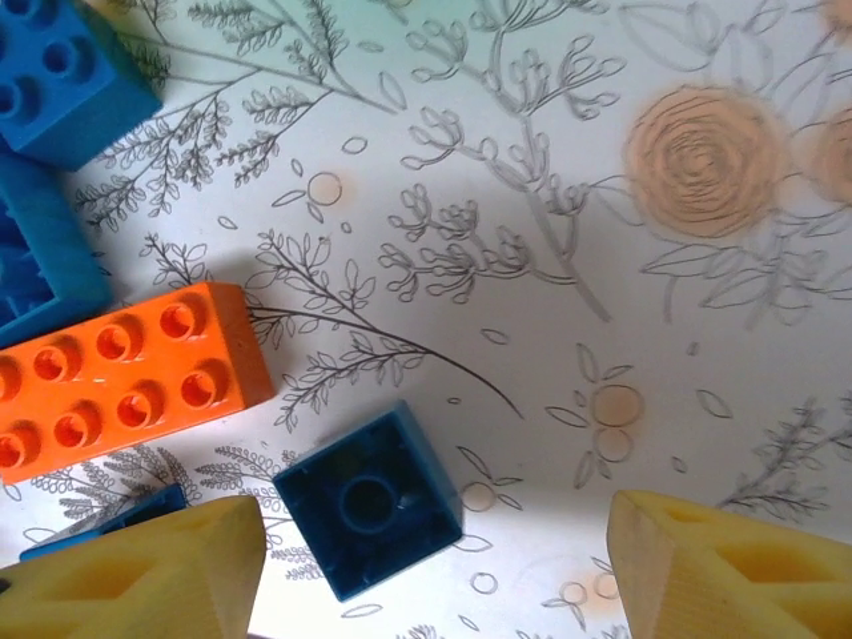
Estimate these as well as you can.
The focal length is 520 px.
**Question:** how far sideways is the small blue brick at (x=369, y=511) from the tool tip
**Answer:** 1.6 centimeters left

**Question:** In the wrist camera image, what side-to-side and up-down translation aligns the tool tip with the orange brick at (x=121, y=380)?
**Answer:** 7.2 centimeters left, then 0.8 centimeters up

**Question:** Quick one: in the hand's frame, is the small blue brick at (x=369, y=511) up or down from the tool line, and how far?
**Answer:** 2.5 centimeters down

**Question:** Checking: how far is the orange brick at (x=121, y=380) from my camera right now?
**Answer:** 12.0 centimeters

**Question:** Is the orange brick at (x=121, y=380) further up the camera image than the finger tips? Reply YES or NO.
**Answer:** YES

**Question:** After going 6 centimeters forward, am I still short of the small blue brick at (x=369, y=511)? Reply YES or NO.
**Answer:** NO

